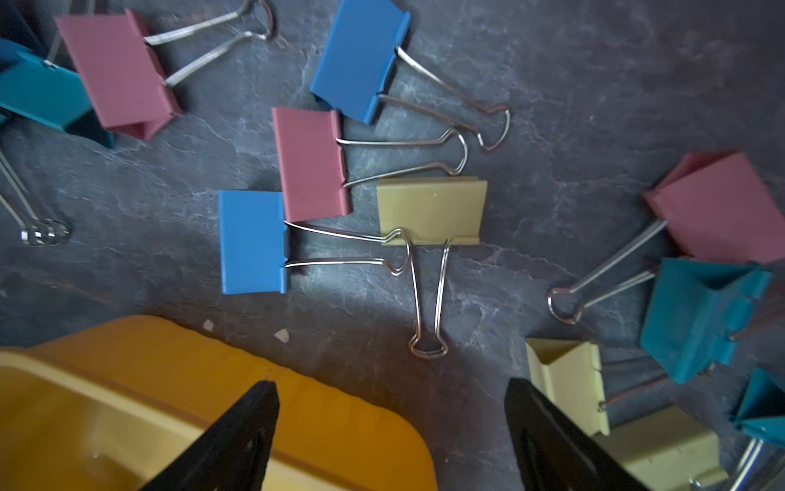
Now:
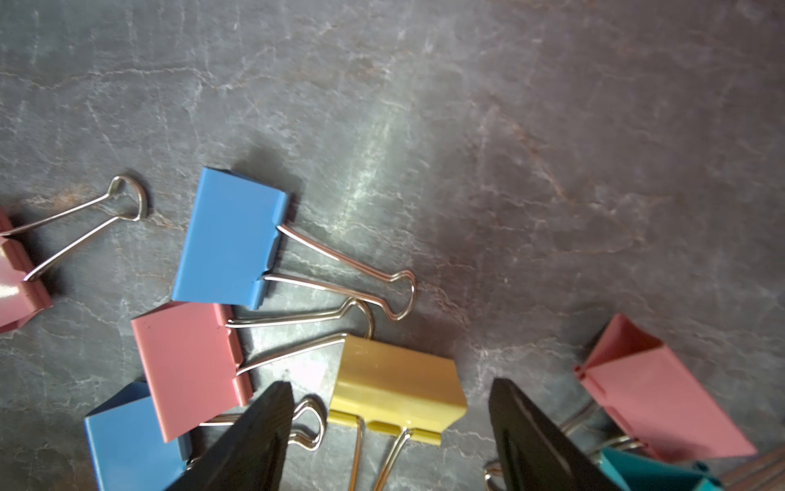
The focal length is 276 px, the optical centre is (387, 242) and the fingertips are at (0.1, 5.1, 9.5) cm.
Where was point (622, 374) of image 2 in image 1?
[692, 188]
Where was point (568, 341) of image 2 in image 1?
[639, 178]
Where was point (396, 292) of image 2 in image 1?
[491, 124]
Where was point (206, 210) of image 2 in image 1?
[344, 24]
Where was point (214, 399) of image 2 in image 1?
[325, 203]
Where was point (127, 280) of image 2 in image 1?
[247, 100]
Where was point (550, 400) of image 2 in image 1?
[614, 231]
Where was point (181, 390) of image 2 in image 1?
[303, 189]
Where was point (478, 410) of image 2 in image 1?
[549, 238]
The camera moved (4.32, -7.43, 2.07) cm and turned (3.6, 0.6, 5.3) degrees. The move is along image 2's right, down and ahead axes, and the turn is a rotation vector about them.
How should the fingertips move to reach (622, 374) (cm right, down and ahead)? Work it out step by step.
In image 1: (692, 188)
Lens distortion: small
Without the rotation = (692, 188) rotated by (-3.6, -0.6, -5.3) degrees = (676, 179)
Shift in y = 179 - 374 = -195 px
Pixels from centre = 179 - 242 = -63 px
Depth = (focal length * move down - pixels from centre * move ahead) / shift = (276 * (-7.43) - (-63) * 2.07) / (-195) = (-2050.68 - (-130.41)) / (-195) = -1920.27 / (-195) = 9.8 cm
Right of the camera ~ 8.4 cm
Down from the camera ~ 4.4 cm
Offset = (right, down, depth) - fingertips = (8.4, 4.4, 9.8) - (0.1, 5.1, 9.5) = (8.3, -0.7, 0.3) cm
Would the fingertips close on that exact spot? no
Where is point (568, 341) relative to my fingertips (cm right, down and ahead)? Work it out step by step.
In image 1: (639, 178)
Lens distortion: small
Without the rotation = (639, 178) rotated by (-3.6, -0.6, -5.3) degrees = (624, 174)
Shift in y = 174 - 341 = -167 px
Pixels from centre = 174 - 242 = -68 px
Depth = (focal length * move down - pixels from centre * move ahead) / shift = (276 * (-7.43) - (-68) * 2.07) / (-167) = (-2050.68 - (-140.76)) / (-167) = -1909.92 / (-167) = 11.4 cm
Right of the camera ~ 7.5 cm
Down from the camera ~ 3.8 cm
Offset = (right, down, depth) - fingertips = (7.5, 3.8, 11.4) - (0.1, 5.1, 9.5) = (7.4, -1.3, 1.9) cm
Would the fingertips close on that exact spot? no
